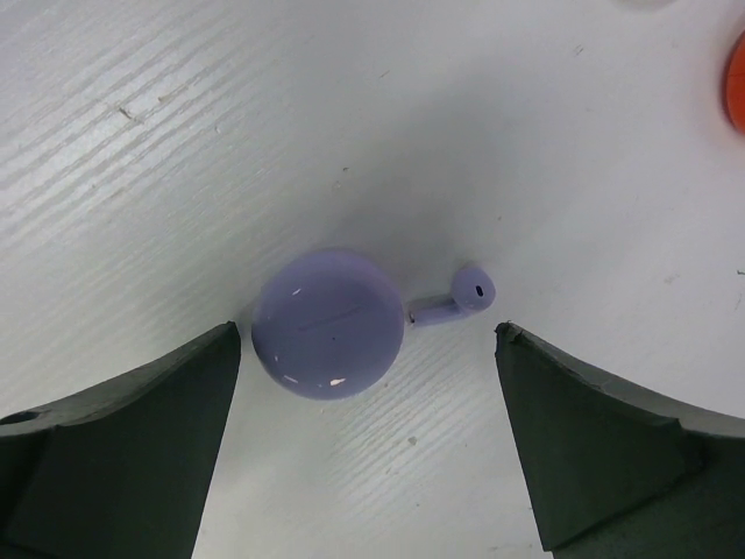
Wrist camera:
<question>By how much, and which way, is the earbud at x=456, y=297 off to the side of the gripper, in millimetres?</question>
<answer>Right 31 mm.</answer>
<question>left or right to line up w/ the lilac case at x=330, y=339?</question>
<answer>Left.</answer>
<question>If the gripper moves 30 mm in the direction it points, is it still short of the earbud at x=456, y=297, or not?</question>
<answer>No.</answer>
